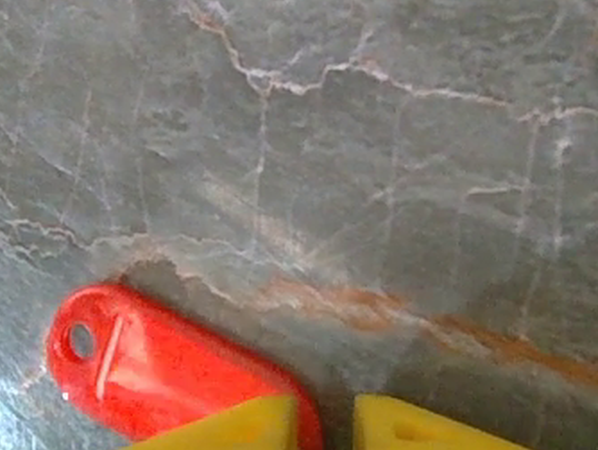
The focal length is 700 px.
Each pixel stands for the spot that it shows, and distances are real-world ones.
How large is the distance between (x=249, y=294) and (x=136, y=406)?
27mm

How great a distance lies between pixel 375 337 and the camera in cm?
9.1

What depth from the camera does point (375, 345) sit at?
0.09 metres

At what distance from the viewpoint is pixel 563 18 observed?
72 millimetres

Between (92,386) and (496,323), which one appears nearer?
(496,323)

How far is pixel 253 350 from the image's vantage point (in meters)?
0.10

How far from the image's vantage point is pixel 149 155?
103 millimetres

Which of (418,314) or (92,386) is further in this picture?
(92,386)

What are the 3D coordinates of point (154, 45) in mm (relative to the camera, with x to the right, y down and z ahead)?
(-20, -26, 99)

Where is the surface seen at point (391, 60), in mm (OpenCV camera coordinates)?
(11, -20, 83)

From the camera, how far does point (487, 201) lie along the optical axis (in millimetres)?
81

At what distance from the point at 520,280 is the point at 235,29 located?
0.05 metres

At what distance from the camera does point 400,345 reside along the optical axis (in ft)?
0.29

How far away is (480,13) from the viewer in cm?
7.6

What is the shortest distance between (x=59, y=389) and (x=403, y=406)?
0.06 meters

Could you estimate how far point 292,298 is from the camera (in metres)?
0.10

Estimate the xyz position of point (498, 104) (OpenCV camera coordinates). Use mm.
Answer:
(23, -14, 78)

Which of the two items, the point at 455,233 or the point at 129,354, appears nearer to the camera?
the point at 455,233

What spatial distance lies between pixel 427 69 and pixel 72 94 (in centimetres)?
5.7
